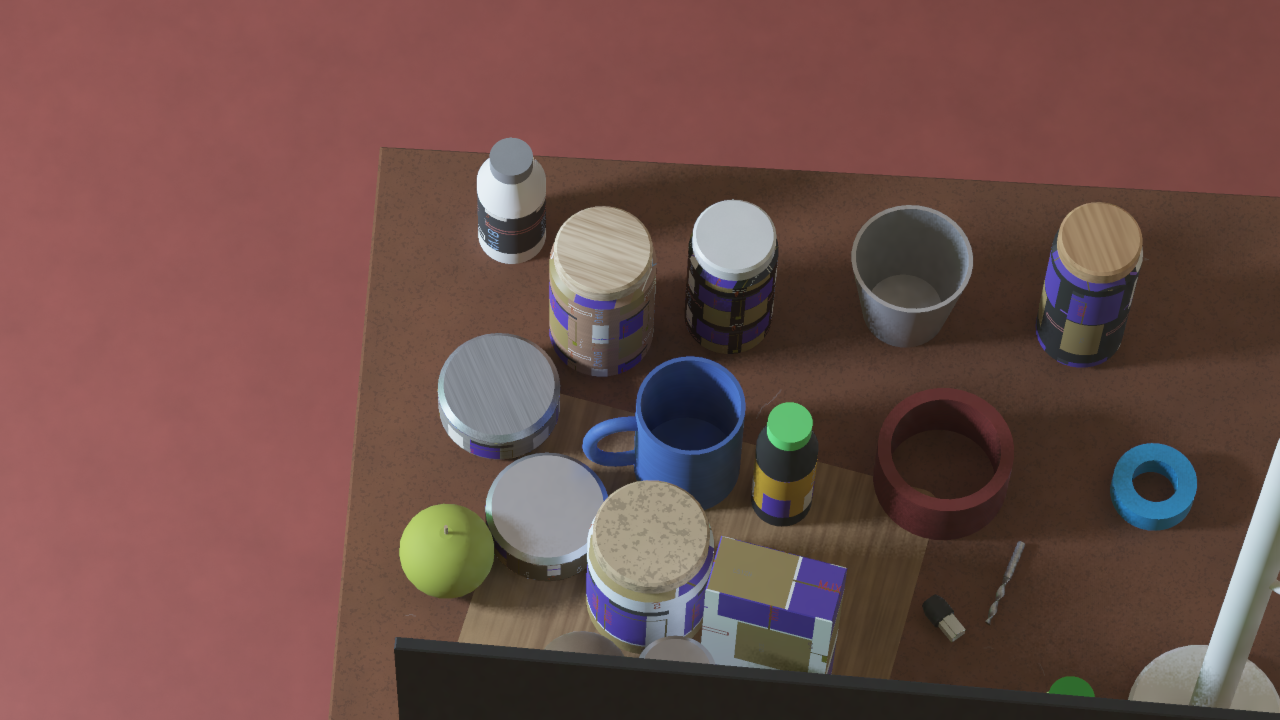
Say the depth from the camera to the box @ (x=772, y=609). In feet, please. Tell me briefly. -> About 9.4 feet.
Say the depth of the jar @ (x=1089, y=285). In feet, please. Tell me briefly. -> About 10.0 feet.
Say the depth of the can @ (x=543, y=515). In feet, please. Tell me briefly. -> About 10.0 feet.
